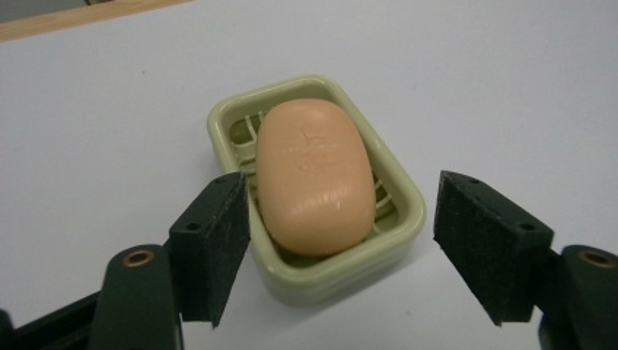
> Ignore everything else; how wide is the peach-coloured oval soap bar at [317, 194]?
5.5 centimetres
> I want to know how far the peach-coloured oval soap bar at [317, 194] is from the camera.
14.1 centimetres
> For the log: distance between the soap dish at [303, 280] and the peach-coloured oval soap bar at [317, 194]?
3.7 centimetres
